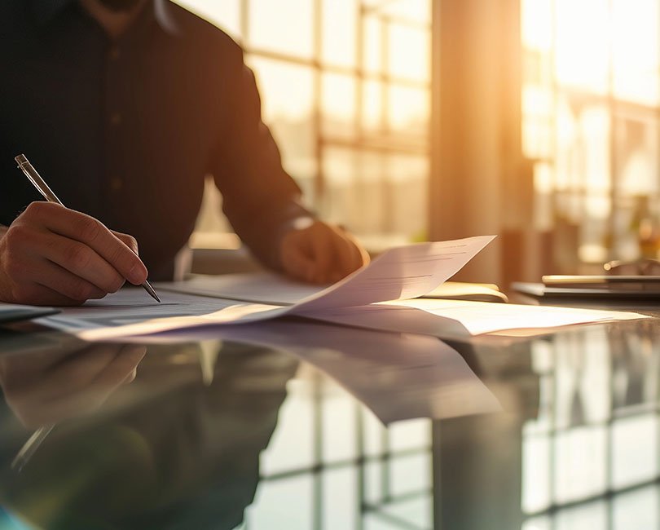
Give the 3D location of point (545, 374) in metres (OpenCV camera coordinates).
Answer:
(0.10, 0.05, 0.27)

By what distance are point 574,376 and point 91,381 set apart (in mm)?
210

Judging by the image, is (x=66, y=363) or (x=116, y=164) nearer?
(x=66, y=363)

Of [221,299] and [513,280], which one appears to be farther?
[513,280]

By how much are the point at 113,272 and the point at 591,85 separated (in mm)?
4531

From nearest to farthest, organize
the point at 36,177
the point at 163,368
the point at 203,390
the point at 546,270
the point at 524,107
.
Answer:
the point at 203,390
the point at 163,368
the point at 36,177
the point at 546,270
the point at 524,107

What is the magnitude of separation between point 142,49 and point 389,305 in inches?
42.4

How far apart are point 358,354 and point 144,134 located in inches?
45.9

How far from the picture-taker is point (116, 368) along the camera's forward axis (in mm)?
280

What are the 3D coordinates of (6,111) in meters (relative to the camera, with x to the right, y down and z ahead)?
(-0.62, -0.29, 1.16)

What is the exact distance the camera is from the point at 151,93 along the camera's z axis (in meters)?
1.38

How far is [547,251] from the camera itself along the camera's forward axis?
3.09 meters

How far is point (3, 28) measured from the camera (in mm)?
1170

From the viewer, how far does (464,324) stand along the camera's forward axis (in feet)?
1.37

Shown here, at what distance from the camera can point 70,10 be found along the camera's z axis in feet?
4.03

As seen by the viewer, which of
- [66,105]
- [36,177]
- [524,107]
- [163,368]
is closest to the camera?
[163,368]

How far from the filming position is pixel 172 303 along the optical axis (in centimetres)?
54

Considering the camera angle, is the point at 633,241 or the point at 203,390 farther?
the point at 633,241

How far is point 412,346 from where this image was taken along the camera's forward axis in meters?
0.35

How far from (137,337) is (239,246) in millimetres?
2575

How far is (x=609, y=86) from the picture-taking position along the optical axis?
14.4ft

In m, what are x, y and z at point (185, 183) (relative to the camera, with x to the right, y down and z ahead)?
(-0.34, -0.19, 1.41)

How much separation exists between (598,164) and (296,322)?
14.7 feet
